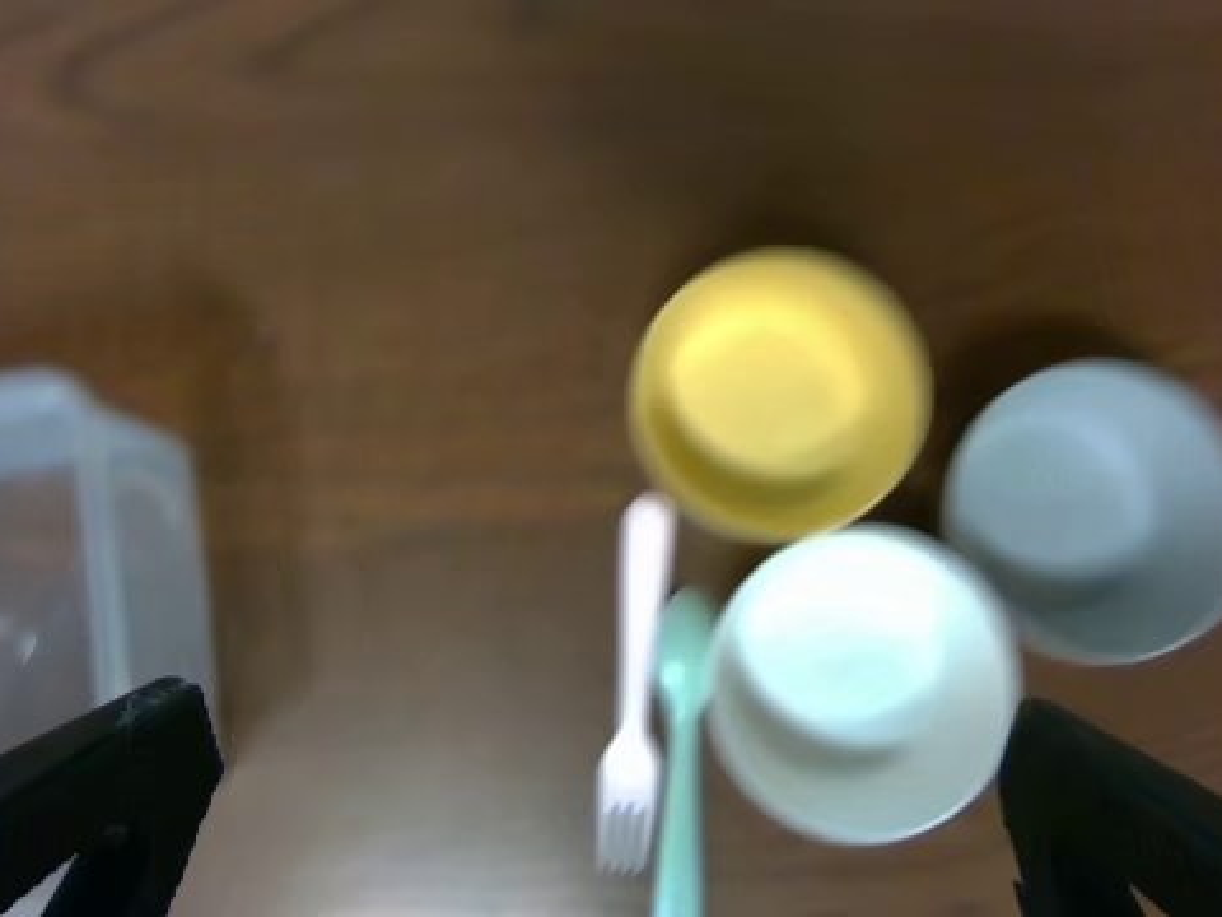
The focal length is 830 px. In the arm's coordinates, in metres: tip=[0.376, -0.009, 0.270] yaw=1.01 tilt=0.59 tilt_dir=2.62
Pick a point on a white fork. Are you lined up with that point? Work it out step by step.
White fork: pixel (630, 767)
Where the gripper would land: (615, 636)
Error right in the picture: about 0.008 m
Error up in the picture: about -0.055 m
Picture right, in the arm's axes = (cos(yaw), sin(yaw)) = (cos(1.01), sin(1.01)) = (0.532, 0.847)
Picture up, in the arm's axes = (-sin(yaw), cos(yaw)) = (-0.847, 0.532)
Move = error right * picture right + error up * picture up = 0.008 * (0.532, 0.847) + (-0.055) * (-0.847, 0.532) = (0.051, -0.022) m
Goal = tip + move = (0.376, -0.009) + (0.051, -0.022) = (0.427, -0.031) m
Distance to move = sqrt(0.051^2 + (-0.022)^2) = 0.056 m
Lined up (within 0.02 m)? 0.056 >= 0.02, so no
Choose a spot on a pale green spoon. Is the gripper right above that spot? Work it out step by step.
Pale green spoon: pixel (691, 612)
Where the gripper would land: (615, 636)
Error right in the picture: about 0.034 m
Error up in the picture: about 0.011 m
Picture right, in the arm's axes = (cos(yaw), sin(yaw)) = (cos(1.01), sin(1.01)) = (0.532, 0.847)
Picture up, in the arm's axes = (-sin(yaw), cos(yaw)) = (-0.847, 0.532)
Move = error right * picture right + error up * picture up = 0.034 * (0.532, 0.847) + 0.011 * (-0.847, 0.532) = (0.009, 0.035) m
Goal = tip + move = (0.376, -0.009) + (0.009, 0.035) = (0.385, 0.026) m
Distance to move = sqrt(0.009^2 + 0.035^2) = 0.036 m
Lined up (within 0.02 m)? 0.036 >= 0.02, so no
